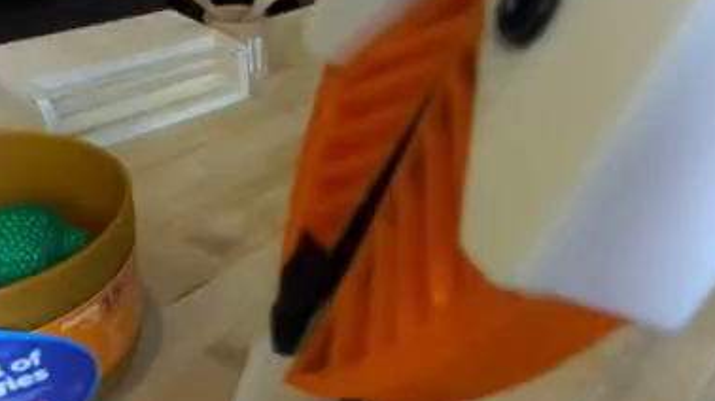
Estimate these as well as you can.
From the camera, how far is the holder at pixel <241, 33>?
66.1 cm
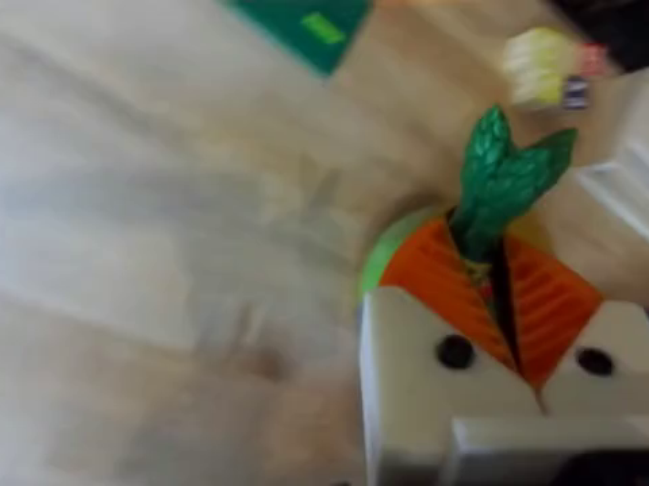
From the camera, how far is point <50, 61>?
33.6 cm
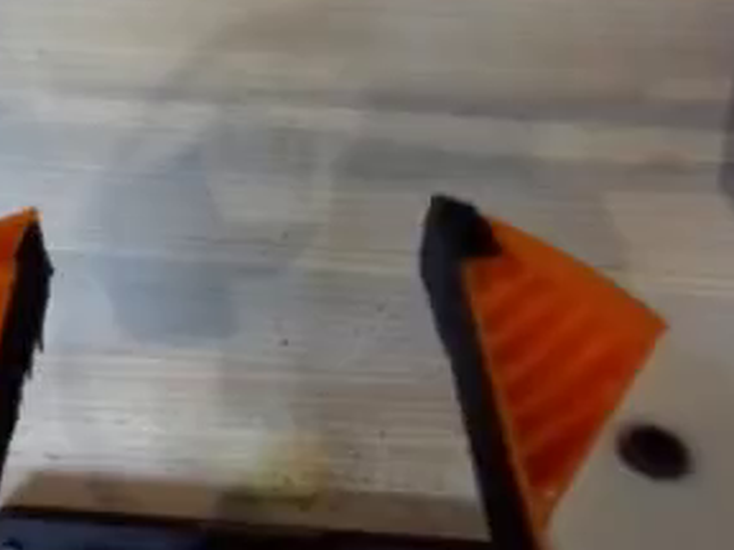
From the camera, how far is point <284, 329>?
33.8 cm
